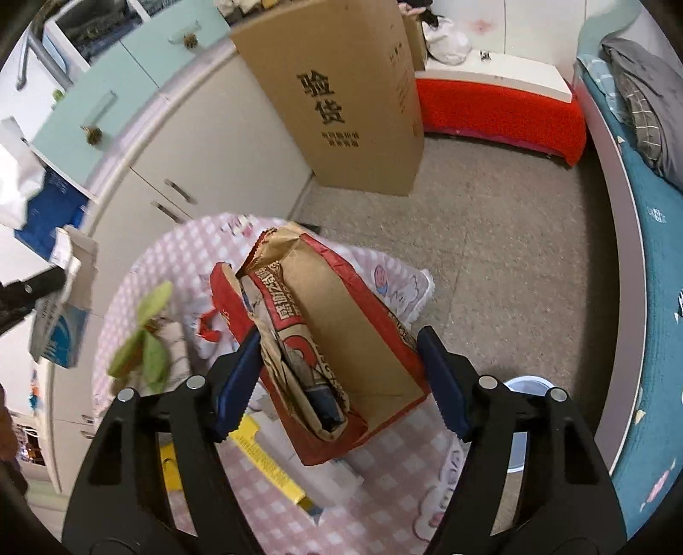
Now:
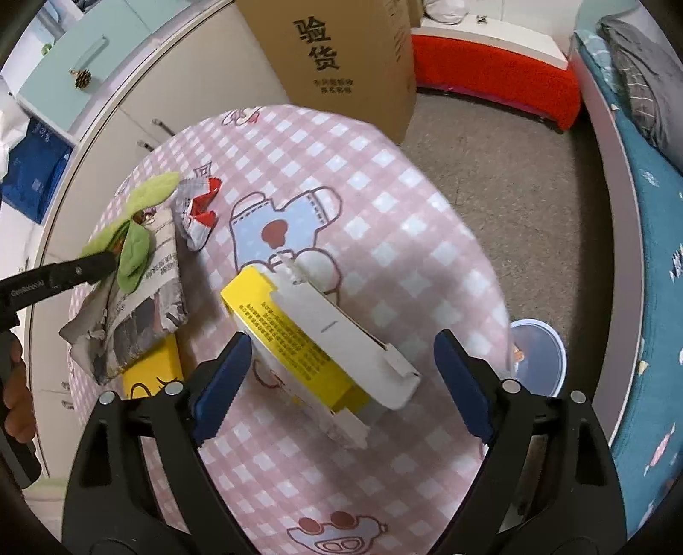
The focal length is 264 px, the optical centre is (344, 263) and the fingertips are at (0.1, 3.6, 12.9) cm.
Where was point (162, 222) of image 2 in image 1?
[174, 337]
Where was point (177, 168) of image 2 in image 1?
[185, 269]
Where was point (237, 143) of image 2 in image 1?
[234, 257]
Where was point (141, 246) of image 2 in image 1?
[159, 358]
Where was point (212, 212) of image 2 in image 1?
[217, 331]
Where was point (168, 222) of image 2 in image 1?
[179, 339]
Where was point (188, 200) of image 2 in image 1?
[195, 314]
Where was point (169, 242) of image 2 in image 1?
[182, 360]
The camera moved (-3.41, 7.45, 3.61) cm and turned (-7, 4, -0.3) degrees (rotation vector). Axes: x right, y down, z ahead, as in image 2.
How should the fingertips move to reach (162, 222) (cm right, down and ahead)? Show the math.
Same point in image 1: (174, 337)
Lens distortion: too large to triangulate
Depth by eye ≈ 16.0 cm
Right of the camera ≈ -13.5 cm
Down from the camera ≈ -3.1 cm
From the fingertips = (right, down, depth) - fingertips = (-13.5, -3.1, 16.0) - (0.1, 3.6, 12.9) = (-13.6, -6.7, 3.1) cm
Between the fingers? no
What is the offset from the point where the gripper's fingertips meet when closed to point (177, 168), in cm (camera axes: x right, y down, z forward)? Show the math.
Same point in image 1: (185, 269)
Lens distortion: too large to triangulate
Depth by eye ≈ 23.2 cm
Right of the camera ≈ -18.2 cm
Down from the camera ≈ -10.4 cm
From the fingertips = (right, down, depth) - fingertips = (-18.2, -10.4, 23.2) - (0.1, 3.6, 12.9) = (-18.3, -14.0, 10.3) cm
Between the fingers? no
